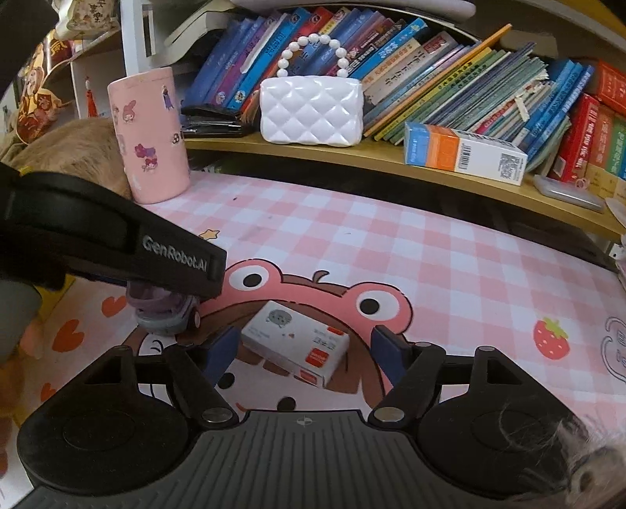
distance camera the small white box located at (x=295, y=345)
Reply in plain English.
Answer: From the lens, the small white box located at (x=295, y=345) is about 151 mm away.
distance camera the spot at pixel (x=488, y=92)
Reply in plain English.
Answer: From the lens, the spot at pixel (x=488, y=92) is about 252 mm away.
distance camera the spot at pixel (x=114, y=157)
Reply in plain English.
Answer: From the lens, the spot at pixel (x=114, y=157) is about 317 mm away.
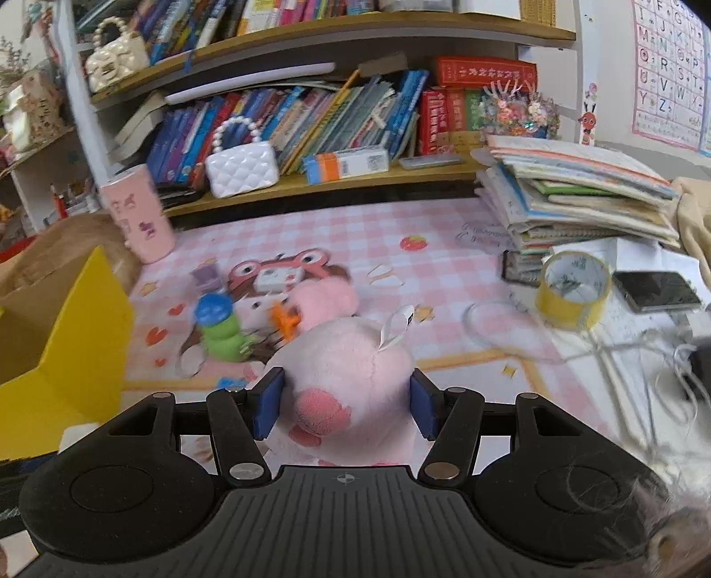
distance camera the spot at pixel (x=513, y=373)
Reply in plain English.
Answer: From the lens, the spot at pixel (x=513, y=373) is about 267 mm away.
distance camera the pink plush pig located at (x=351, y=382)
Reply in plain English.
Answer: From the lens, the pink plush pig located at (x=351, y=382) is about 116 mm away.
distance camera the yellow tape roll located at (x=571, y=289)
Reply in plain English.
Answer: From the lens, the yellow tape roll located at (x=571, y=289) is about 322 mm away.
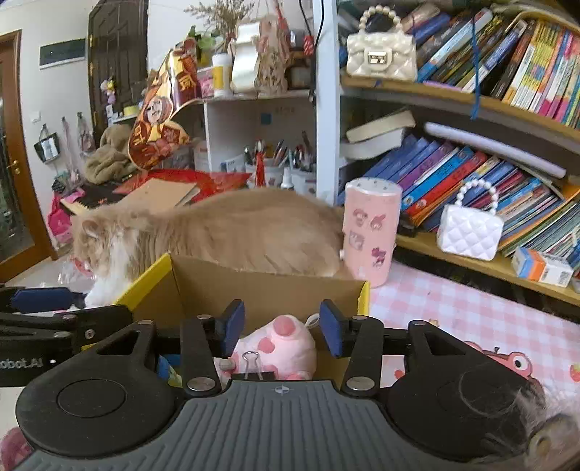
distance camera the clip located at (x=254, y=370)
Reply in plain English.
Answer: From the lens, the clip located at (x=254, y=370) is about 237 mm away.
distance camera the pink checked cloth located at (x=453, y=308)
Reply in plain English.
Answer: From the lens, the pink checked cloth located at (x=453, y=308) is about 363 mm away.
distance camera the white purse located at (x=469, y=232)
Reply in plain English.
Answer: From the lens, the white purse located at (x=469, y=232) is about 392 mm away.
